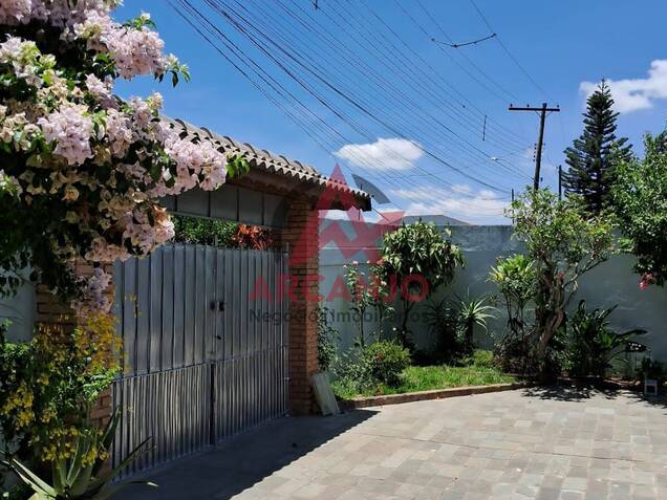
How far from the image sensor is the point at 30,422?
3.12 meters

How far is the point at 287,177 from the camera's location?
606cm

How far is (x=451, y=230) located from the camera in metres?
11.9

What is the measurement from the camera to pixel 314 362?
25.6 feet

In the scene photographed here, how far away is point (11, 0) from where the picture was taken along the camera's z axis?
7.21 feet

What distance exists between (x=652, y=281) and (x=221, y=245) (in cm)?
700

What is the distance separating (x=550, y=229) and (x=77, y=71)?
26.1 ft

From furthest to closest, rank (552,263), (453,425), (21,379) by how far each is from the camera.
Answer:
(552,263)
(453,425)
(21,379)

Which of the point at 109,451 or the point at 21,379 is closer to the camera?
the point at 21,379

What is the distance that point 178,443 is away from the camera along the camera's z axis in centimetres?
569

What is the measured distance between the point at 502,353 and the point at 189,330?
6.33 m

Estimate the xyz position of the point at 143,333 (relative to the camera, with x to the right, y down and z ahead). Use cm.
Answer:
(-167, 74, 522)

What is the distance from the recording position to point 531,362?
9914 millimetres

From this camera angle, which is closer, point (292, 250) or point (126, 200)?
point (126, 200)

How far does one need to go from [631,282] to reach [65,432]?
31.9ft

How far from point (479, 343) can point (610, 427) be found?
4.31 m

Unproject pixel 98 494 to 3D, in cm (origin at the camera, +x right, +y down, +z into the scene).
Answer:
(-153, 159, 386)

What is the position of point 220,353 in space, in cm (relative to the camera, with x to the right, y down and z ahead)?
(-120, 111, 633)

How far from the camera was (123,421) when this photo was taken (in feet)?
16.2

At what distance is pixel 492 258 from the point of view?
1155cm

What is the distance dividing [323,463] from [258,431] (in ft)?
4.48

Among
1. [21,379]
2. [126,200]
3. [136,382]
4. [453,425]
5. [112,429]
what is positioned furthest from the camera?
[453,425]

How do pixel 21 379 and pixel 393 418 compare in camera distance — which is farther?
pixel 393 418
